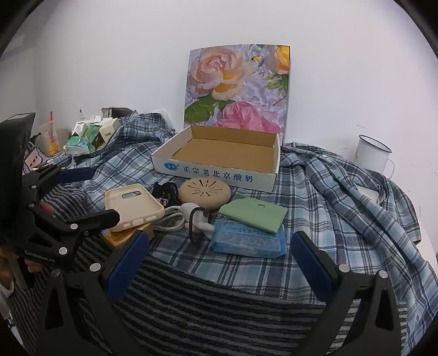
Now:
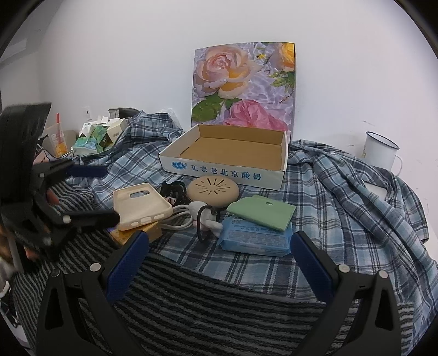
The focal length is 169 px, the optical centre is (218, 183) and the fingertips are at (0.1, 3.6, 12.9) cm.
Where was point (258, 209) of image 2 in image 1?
[250, 211]
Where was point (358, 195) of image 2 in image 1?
[350, 198]
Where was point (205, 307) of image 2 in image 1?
[199, 309]
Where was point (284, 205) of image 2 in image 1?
[276, 207]
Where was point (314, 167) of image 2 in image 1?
[306, 170]
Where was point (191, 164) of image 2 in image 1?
[183, 165]
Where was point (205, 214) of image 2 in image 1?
[197, 216]
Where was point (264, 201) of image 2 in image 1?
[256, 203]
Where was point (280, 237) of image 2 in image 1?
[272, 239]
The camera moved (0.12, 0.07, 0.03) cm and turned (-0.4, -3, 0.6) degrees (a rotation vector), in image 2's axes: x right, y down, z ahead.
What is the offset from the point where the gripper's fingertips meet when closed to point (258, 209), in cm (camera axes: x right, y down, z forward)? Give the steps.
In image 1: (250, 211)
Lens distortion: small
Without the rotation = (250, 211) rotated by (0.4, 3, -0.6) degrees = (260, 210)
Parallax in x = 260 - 258 = 2 px, too small to triangulate
Estimated depth ≈ 19.2 cm
Right of the camera ≈ 4.7 cm
Down from the camera ≈ 3.1 cm
Offset = (right, down, depth) - fingertips = (4.7, 3.1, 19.2) - (0.1, 3.6, 12.9) = (4.6, -0.5, 6.3) cm
Would the fingertips close on that exact spot? no
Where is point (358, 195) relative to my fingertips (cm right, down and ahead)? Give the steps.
In image 1: (350, 198)
Lens distortion: too large to triangulate
Estimated depth ≈ 21.4 cm
Right of the camera ≈ 23.9 cm
Down from the camera ≈ 2.2 cm
Offset = (right, down, depth) - fingertips = (23.9, 2.2, 21.4) - (0.1, 3.6, 12.9) = (23.8, -1.4, 8.5) cm
Would the fingertips close on that exact spot? no
